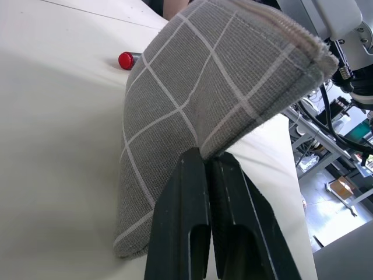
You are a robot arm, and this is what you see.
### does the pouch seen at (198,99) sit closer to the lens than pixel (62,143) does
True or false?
True

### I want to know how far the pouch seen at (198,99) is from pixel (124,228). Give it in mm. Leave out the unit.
68

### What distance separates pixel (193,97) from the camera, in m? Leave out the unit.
0.107

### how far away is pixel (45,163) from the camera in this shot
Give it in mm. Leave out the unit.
111

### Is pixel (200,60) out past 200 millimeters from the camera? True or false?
False

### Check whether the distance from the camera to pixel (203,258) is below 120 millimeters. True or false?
True

